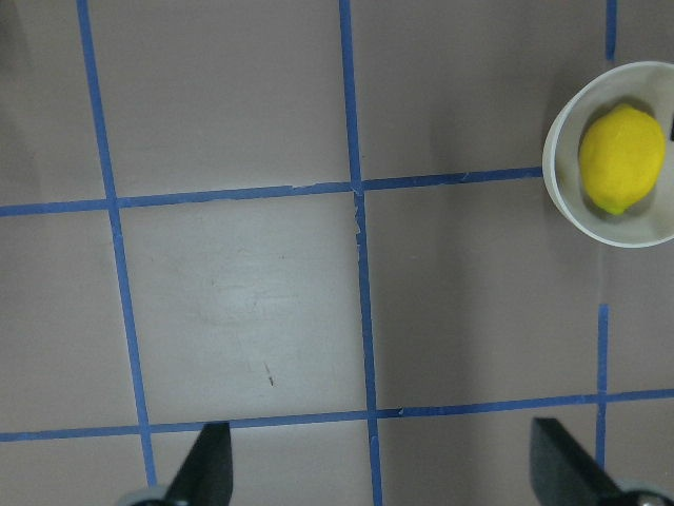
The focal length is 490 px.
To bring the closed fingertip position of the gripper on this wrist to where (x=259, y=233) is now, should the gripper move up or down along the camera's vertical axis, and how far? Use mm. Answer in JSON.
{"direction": "up", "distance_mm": 79}

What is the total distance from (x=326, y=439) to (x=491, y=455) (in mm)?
177

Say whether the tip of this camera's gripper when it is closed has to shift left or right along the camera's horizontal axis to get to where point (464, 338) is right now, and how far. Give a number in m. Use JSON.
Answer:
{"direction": "right", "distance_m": 0.116}

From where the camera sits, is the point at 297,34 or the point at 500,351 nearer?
the point at 297,34

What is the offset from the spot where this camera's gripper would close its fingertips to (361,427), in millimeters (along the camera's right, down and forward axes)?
(11, 125, 356)

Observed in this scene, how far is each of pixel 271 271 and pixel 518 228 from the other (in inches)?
9.77

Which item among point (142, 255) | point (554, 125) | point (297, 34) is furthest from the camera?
point (142, 255)

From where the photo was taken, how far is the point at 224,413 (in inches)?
20.24

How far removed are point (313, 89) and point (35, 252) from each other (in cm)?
31.8

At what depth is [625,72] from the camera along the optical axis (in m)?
0.400

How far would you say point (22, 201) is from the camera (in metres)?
0.475

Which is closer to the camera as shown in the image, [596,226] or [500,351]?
[596,226]

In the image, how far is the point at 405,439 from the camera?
51.9cm

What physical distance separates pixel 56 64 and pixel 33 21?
1.66 inches

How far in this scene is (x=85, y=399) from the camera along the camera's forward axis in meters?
0.511

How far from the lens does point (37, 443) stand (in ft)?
1.705

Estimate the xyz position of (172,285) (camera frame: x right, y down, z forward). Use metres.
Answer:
(-0.168, 0.030, 0.490)

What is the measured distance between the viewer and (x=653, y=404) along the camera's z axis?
512 mm

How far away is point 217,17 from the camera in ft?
1.464

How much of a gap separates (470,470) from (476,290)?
0.654ft

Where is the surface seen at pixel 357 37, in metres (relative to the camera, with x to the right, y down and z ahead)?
(0.016, -0.200, 0.449)

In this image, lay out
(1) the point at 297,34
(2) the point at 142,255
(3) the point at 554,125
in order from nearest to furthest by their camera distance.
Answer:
(3) the point at 554,125 → (1) the point at 297,34 → (2) the point at 142,255

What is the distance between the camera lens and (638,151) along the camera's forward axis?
41.2cm

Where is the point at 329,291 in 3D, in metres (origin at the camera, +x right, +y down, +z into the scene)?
(-0.011, 0.037, 0.491)

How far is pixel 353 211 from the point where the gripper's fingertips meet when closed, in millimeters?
332

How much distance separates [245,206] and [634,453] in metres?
0.486

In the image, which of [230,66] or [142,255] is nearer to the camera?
[230,66]
